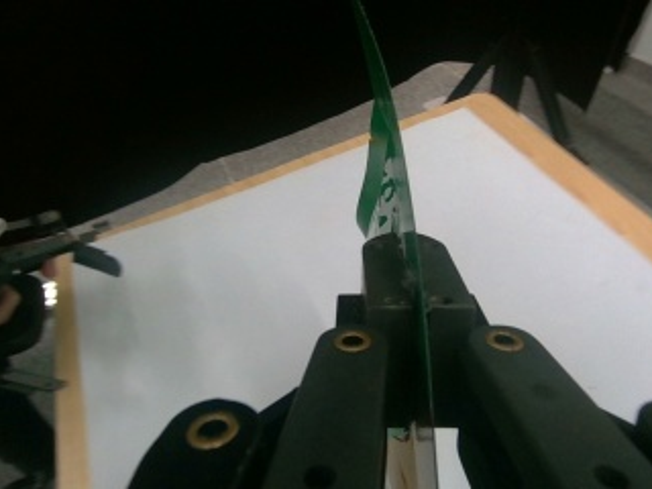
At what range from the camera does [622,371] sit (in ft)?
1.073

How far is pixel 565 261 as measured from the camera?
396 millimetres

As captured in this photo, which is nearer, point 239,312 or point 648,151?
point 239,312

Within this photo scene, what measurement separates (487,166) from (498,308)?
18.6 cm

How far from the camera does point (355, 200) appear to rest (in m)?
0.485

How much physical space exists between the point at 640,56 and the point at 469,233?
5.230ft

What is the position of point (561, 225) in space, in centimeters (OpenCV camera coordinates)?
(23.5, -1.9, 42.3)

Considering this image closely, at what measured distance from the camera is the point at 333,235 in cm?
46.0

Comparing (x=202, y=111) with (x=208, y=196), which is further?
(x=202, y=111)

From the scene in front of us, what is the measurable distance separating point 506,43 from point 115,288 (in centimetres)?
134.5

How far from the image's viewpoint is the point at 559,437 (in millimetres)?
49

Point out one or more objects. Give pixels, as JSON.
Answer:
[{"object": "packet", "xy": [386, 194]}]

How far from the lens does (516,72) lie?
1405 mm

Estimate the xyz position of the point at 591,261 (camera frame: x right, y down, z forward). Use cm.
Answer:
(24.7, 1.6, 39.2)

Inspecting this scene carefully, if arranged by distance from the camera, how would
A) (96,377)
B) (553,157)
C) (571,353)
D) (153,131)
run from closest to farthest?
(571,353)
(96,377)
(553,157)
(153,131)

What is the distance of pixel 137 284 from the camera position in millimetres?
459

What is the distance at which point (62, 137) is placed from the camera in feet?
2.446

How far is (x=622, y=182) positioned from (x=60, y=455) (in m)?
1.452
